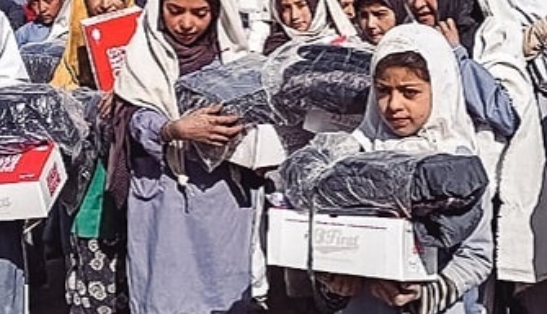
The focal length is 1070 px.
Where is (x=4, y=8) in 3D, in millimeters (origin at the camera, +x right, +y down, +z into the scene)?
(-1290, -707, 5094)

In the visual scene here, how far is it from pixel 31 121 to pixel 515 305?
212cm

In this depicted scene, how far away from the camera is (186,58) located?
3235 millimetres

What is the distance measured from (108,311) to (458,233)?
5.41ft

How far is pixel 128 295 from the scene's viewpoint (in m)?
3.62

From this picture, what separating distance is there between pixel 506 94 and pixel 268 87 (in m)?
0.75

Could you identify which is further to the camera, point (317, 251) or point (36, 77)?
point (36, 77)

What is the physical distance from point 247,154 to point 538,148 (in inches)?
38.1

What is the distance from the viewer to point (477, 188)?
2473mm

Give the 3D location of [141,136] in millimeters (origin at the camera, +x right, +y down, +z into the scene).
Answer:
(-393, -61, 3189)

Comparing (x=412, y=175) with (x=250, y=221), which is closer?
(x=412, y=175)

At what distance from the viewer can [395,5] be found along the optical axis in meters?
3.46

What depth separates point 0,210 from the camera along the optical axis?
3023mm

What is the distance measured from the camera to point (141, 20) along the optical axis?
330 cm

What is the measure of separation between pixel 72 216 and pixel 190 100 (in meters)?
0.88

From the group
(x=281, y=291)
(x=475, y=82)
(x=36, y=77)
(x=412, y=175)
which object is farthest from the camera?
(x=281, y=291)

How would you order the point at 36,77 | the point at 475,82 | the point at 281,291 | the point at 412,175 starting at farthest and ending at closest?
the point at 281,291, the point at 36,77, the point at 475,82, the point at 412,175

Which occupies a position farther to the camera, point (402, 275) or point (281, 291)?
point (281, 291)

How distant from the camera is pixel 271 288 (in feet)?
16.5

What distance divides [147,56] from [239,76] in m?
0.32

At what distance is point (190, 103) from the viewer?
3.11 metres

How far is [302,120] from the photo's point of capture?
3.01 meters

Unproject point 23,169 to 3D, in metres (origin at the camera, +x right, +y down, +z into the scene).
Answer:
(-0.71, 0.03, 3.04)
